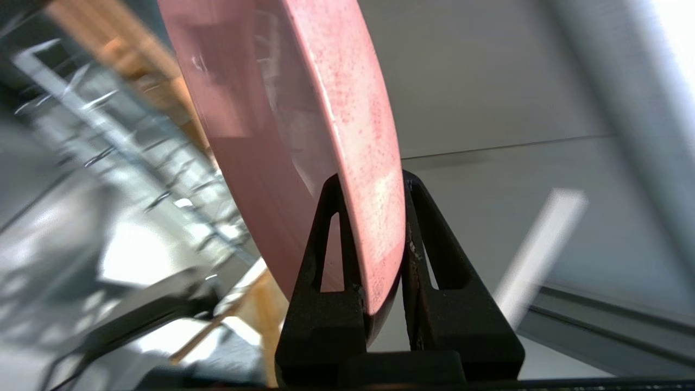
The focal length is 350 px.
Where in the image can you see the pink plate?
(303,125)

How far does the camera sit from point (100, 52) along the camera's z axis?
0.330m
